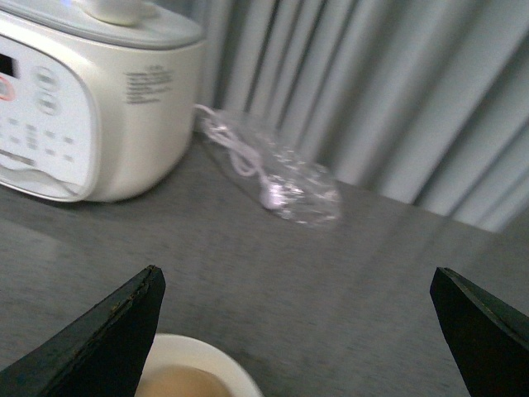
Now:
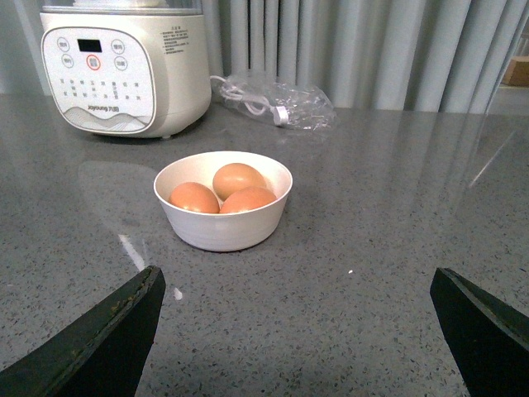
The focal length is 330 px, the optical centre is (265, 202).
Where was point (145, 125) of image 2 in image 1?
[73, 195]
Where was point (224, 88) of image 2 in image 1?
[210, 125]
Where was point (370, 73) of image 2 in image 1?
[388, 152]
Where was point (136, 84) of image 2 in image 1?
[68, 140]
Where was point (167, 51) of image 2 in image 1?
[131, 100]
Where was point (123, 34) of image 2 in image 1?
[59, 64]
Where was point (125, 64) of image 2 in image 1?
[54, 107]
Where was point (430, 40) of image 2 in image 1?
[465, 139]
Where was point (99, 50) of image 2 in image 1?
[14, 73]
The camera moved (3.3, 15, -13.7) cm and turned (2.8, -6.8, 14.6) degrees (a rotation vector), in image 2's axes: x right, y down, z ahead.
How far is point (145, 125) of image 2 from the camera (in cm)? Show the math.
Match in image 1: (73, 195)
Lens distortion: small
Without the rotation = (73, 195) rotated by (-2.8, 6.8, -14.6) degrees = (127, 252)
Shift in y = 252 - 125 = 127 px
Pixels from centre = 252 - 202 = 50 px
Depth = (focal length * move down - pixels from centre * move ahead) / shift = (330 * 15 - 50 * (-13.7)) / 127 = (4950 - (-685)) / 127 = 5635 / 127 = 44.4 cm
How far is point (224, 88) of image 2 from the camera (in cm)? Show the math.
Match in image 1: (210, 125)
Lens distortion: small
Without the rotation = (210, 125) rotated by (-2.8, 6.8, -14.6) degrees = (234, 154)
Shift in y = 154 - 88 = 66 px
Pixels from centre = 154 - 202 = -48 px
Depth = (focal length * move down - pixels from centre * move ahead) / shift = (330 * 15 - (-48) * (-13.7)) / 66 = (4950 - 657.6) / 66 = 4292.4 / 66 = 65.0 cm
